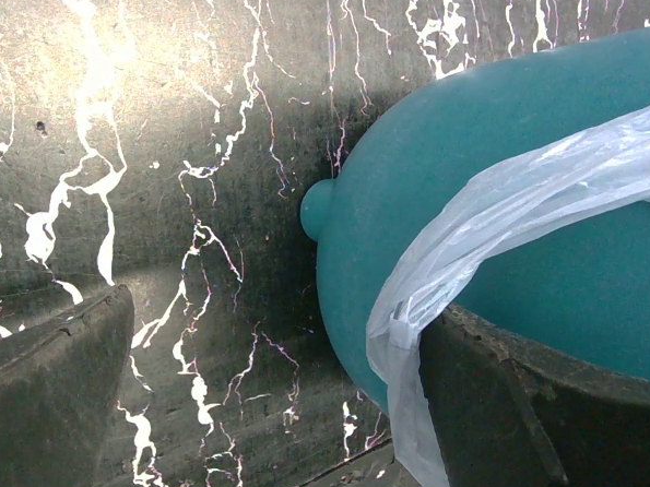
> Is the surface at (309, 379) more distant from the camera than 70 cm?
no
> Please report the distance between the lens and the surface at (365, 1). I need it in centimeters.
26.2 cm
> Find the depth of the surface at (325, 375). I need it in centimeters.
29.3 cm
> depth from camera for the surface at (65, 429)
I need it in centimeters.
9.7 cm
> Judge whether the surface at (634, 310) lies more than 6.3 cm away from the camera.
yes
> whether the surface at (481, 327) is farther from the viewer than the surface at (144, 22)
no
